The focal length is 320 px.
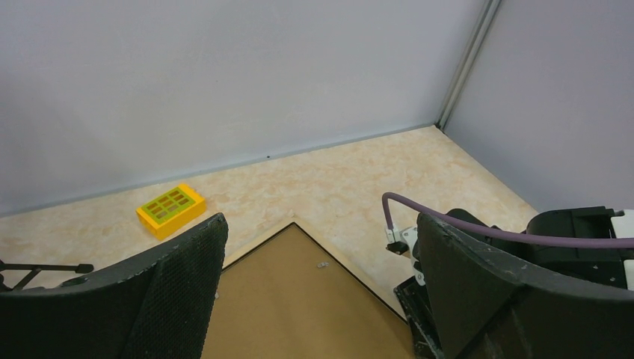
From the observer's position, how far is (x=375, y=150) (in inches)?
32.48

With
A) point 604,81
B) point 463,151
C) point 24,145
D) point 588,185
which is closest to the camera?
point 24,145

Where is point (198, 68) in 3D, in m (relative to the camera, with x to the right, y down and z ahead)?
(-0.220, -0.197, 0.571)

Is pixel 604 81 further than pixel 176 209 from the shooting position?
Yes

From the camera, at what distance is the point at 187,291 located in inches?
4.07

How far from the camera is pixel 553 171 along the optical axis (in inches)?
29.20

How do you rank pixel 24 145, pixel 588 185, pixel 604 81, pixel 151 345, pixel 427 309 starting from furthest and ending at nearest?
pixel 588 185 → pixel 604 81 → pixel 24 145 → pixel 427 309 → pixel 151 345

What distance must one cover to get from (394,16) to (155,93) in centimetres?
50.3

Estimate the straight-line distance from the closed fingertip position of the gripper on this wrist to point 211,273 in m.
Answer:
0.052

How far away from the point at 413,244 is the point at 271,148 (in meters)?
0.446

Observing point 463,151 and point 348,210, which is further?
point 463,151

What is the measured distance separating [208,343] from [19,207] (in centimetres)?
44.5

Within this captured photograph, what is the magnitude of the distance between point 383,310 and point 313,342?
12.4 centimetres

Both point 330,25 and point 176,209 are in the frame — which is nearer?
point 176,209

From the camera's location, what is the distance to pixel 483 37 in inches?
31.97

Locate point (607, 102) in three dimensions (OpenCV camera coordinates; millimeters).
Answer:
(558, -150, 625)

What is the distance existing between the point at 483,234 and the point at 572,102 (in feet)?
1.869

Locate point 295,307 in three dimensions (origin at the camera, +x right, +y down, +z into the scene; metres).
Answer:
(-0.041, 0.197, 0.495)

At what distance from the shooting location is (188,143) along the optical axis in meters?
0.657

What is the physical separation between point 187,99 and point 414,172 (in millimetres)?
525

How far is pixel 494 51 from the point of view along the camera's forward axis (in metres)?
0.801

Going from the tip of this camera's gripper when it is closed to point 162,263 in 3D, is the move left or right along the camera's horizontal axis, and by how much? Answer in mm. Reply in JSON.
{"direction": "left", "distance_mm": 44}

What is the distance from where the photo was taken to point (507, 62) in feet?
2.557

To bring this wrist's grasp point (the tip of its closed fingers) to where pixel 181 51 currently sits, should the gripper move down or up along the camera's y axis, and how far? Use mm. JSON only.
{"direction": "up", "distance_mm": 234}

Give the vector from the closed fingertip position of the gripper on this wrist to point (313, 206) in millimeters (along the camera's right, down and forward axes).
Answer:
(-17, 35, 511)

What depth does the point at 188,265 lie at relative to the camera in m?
0.104

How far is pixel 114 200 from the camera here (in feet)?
1.986
